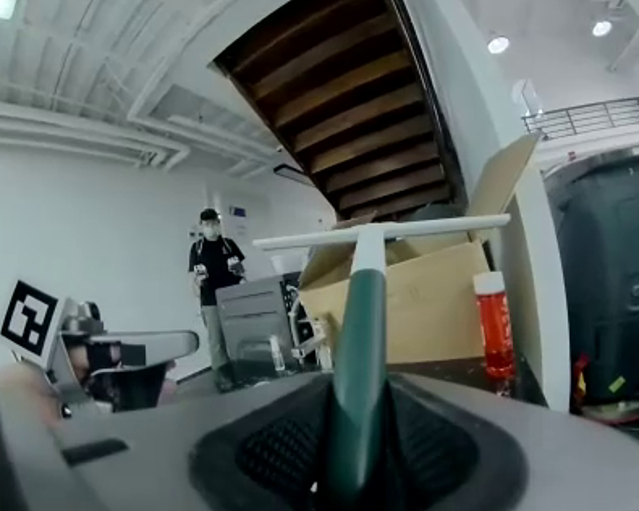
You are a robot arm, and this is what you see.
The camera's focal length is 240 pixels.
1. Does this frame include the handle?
yes
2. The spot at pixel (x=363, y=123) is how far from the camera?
~183 centimetres
